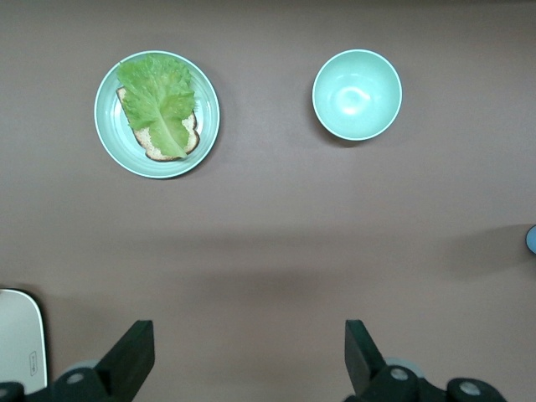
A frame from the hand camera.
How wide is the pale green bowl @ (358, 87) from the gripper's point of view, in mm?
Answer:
135 mm.
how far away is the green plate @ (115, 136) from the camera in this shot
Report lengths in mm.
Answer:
530 mm.
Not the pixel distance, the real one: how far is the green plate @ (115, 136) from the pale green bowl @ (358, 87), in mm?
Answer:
404 mm.
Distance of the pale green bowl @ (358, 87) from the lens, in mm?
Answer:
526 mm.
